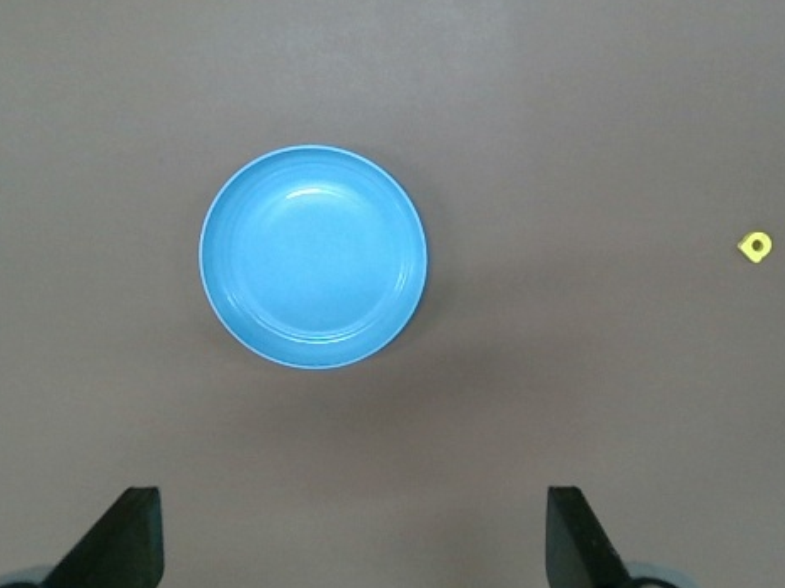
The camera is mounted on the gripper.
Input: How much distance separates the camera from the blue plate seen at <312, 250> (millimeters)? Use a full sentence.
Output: The blue plate seen at <312, 250> lies at roughly 587 mm from the camera.
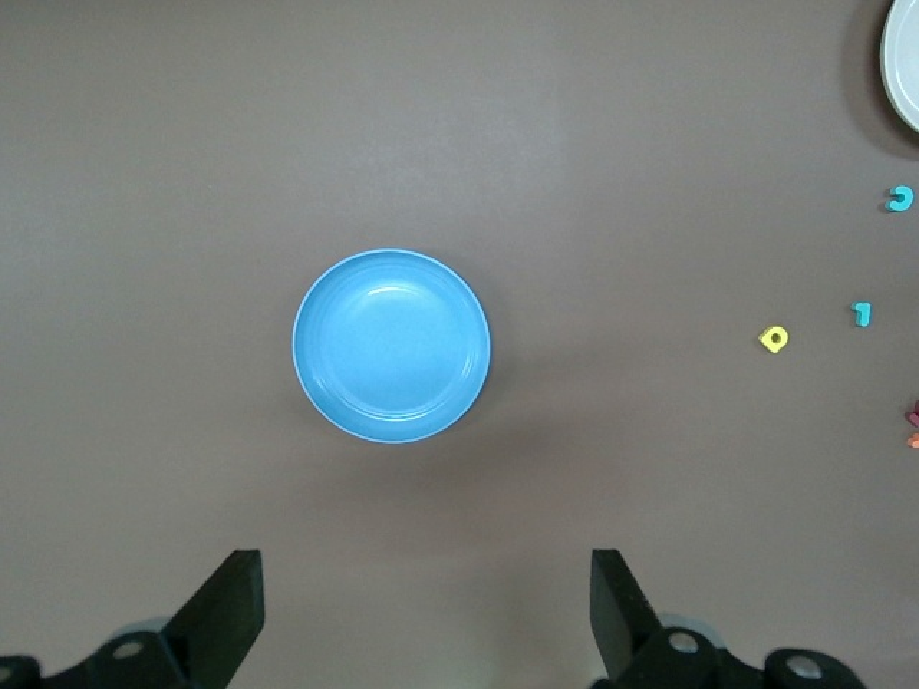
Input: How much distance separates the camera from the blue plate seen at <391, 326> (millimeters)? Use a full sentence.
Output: The blue plate seen at <391, 326> lies at roughly 574 mm from the camera.
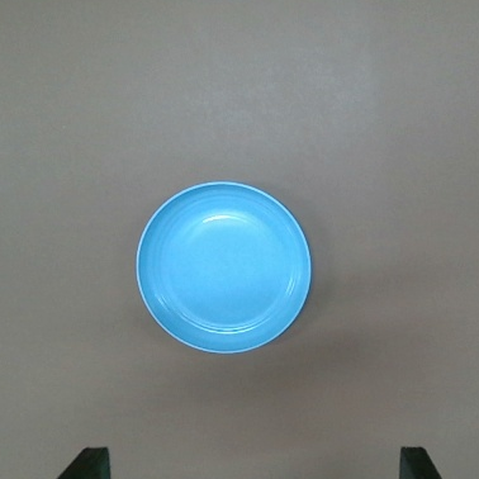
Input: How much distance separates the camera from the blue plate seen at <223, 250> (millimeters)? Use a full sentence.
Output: The blue plate seen at <223, 250> lies at roughly 574 mm from the camera.
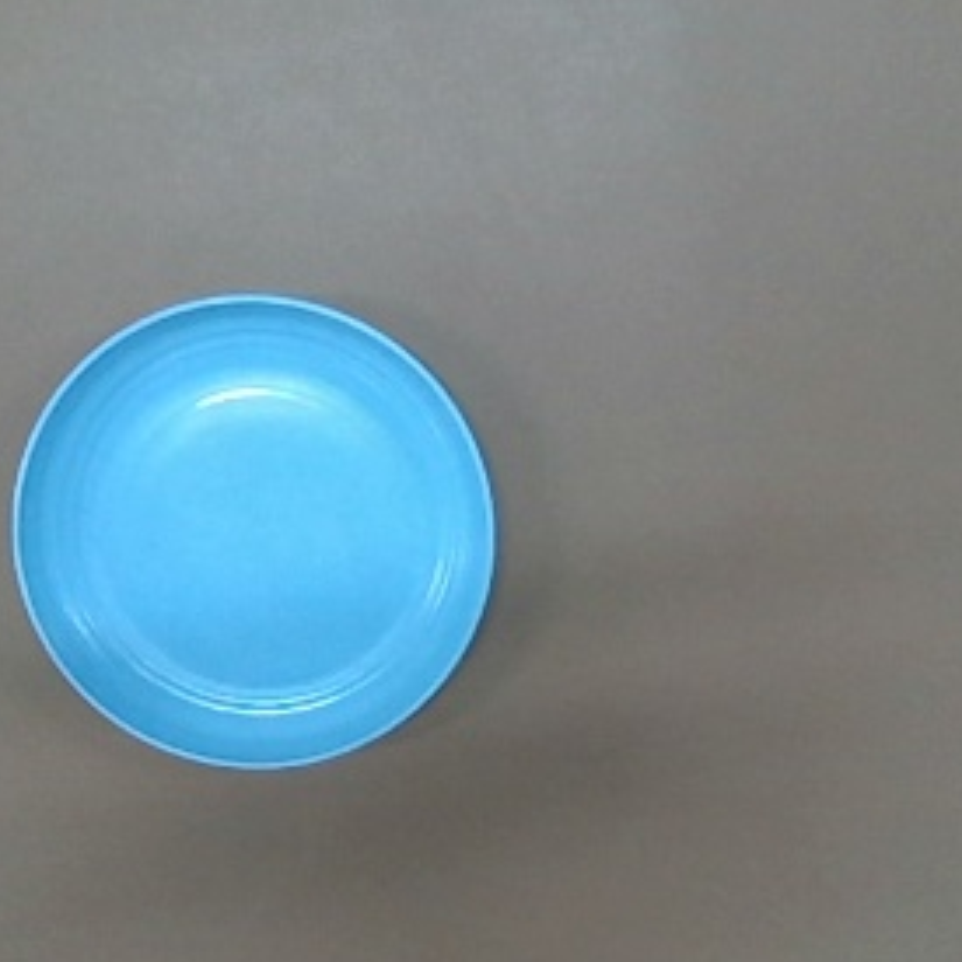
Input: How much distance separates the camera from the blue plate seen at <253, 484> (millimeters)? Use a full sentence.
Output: The blue plate seen at <253, 484> lies at roughly 574 mm from the camera.
